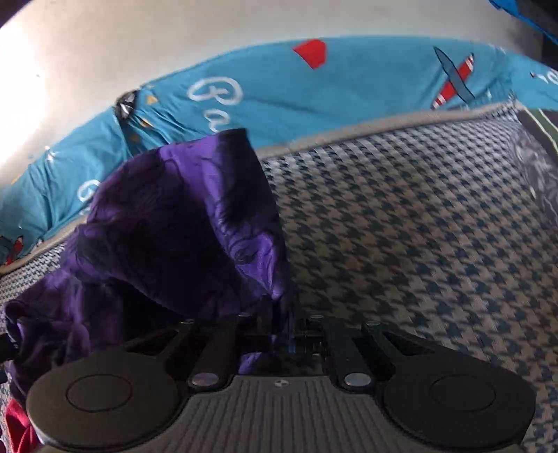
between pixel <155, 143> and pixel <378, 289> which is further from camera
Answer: Pixel <155, 143>
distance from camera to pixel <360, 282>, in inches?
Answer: 8.7 inches
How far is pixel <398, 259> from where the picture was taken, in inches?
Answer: 8.9 inches
